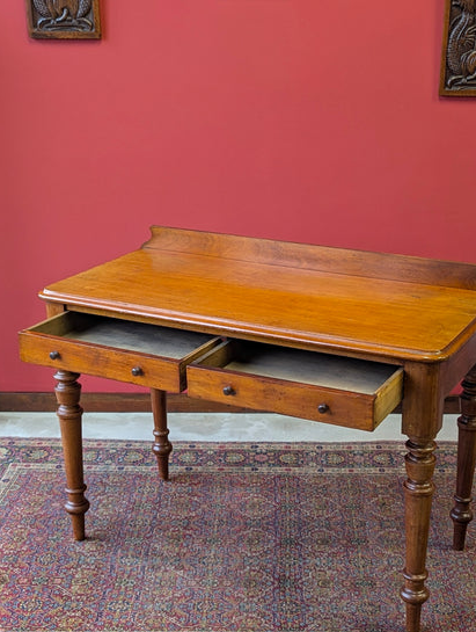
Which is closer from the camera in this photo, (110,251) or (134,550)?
(134,550)

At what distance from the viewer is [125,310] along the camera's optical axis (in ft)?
8.17

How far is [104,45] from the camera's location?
11.5ft

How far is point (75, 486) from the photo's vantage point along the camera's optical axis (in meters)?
2.81

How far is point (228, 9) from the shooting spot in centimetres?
343

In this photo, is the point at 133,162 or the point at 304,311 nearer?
the point at 304,311

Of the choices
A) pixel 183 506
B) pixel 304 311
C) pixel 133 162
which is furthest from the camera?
pixel 133 162

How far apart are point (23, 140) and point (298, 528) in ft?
5.97

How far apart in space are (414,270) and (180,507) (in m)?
1.11

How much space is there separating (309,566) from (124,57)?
1976 millimetres

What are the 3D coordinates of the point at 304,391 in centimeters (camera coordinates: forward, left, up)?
(217, -15, -18)

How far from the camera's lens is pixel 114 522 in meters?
2.96

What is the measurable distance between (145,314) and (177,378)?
21 cm

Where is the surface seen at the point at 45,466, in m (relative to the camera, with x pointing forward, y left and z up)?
(3.33, 0.69, -0.54)

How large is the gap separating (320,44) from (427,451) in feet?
5.89

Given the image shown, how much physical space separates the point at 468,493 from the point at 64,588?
3.98ft

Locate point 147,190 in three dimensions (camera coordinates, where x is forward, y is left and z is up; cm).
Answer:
(363, 35, 48)

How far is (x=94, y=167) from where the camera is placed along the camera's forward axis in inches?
142

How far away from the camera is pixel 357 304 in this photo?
249cm

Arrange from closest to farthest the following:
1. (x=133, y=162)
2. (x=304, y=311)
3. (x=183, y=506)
(x=304, y=311) < (x=183, y=506) < (x=133, y=162)

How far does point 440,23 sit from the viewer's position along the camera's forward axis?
11.1ft

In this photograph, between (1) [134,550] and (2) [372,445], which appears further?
(2) [372,445]

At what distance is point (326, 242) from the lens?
361cm
